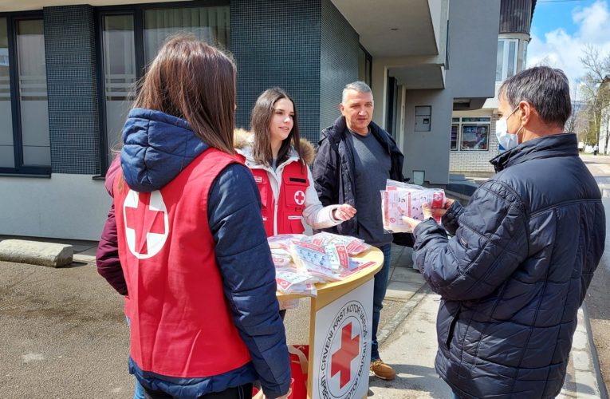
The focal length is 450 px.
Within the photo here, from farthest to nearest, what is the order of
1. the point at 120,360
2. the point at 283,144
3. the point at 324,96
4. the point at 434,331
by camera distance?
the point at 324,96, the point at 434,331, the point at 120,360, the point at 283,144

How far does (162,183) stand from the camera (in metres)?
1.22

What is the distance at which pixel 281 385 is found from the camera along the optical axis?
1.35 meters

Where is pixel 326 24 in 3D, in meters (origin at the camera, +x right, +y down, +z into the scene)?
(0.25, -2.00, 5.20)

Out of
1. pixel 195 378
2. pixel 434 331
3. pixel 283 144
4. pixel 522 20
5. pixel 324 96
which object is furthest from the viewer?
pixel 522 20

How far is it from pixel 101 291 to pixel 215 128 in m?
4.03

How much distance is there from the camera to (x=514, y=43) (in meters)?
25.0

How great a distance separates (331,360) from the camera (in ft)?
6.79

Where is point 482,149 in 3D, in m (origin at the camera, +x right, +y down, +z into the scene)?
(10.43, -2.92, 26.69)

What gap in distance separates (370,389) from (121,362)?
1.74 m

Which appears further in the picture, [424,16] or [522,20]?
[522,20]

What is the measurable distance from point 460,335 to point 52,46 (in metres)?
6.47

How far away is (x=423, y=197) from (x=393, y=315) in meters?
2.54

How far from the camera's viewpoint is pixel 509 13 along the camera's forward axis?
976 inches

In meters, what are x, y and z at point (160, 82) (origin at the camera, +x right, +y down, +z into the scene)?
(-0.41, -0.33, 1.29)

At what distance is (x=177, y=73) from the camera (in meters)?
1.27

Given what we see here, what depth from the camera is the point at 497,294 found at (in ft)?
5.03

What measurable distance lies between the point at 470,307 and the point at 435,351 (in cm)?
207

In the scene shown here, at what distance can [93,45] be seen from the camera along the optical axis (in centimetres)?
605

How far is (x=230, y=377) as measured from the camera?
130cm

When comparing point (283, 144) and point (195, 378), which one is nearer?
point (195, 378)

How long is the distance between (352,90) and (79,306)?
328 centimetres

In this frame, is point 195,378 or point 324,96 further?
point 324,96
